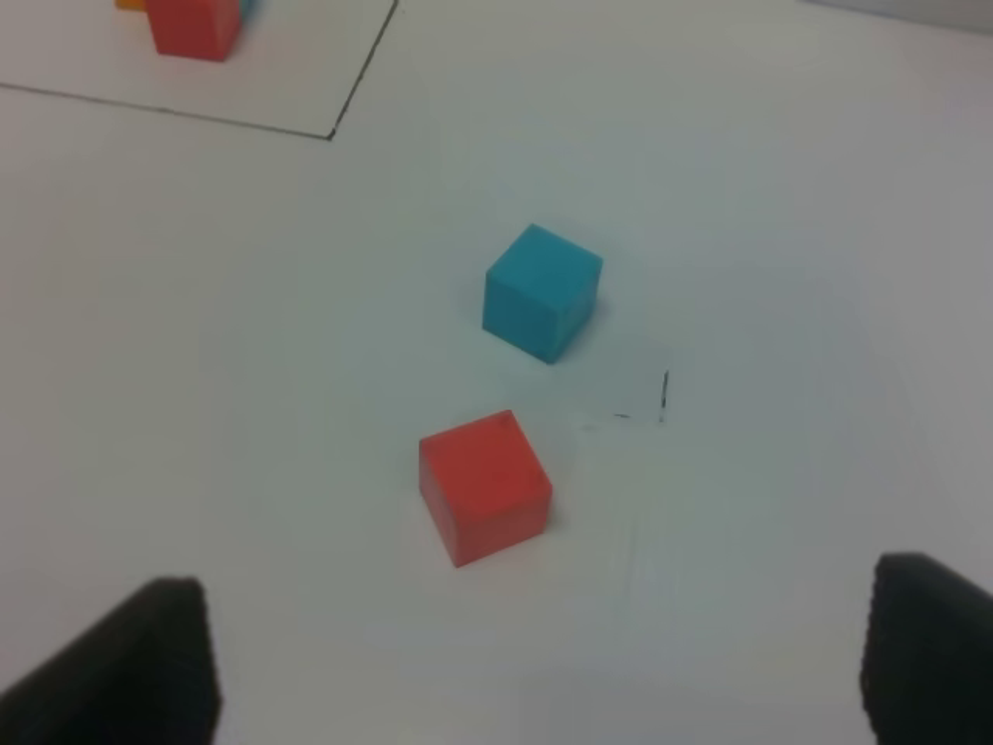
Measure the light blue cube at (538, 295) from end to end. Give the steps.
Physical size ≈ 5.3 cm
Opposite edges: (514, 344), (566, 240)
Size in the image = sqrt((566 - 514)^2 + (344 - 240)^2) = 116 px
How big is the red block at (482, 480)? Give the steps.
Physical size ≈ 5.0 cm
Opposite edges: (461, 427), (509, 545)
Size in the image = sqrt((509 - 461)^2 + (545 - 427)^2) = 127 px
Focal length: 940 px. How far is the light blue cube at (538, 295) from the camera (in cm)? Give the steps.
Distance = focal length * physical size / size in the image = 940 * 5.3 / 116 = 42.9 cm
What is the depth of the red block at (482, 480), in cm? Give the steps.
Distance = focal length * physical size / size in the image = 940 * 5.0 / 127 = 37.0 cm
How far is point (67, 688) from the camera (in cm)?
9.0
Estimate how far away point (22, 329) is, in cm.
42.5
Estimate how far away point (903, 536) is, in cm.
39.8
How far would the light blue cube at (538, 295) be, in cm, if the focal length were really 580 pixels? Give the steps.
Distance = focal length * physical size / size in the image = 580 * 5.3 / 116 = 26.5 cm
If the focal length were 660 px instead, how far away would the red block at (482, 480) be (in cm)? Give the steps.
Distance = focal length * physical size / size in the image = 660 * 5.0 / 127 = 26.0 cm
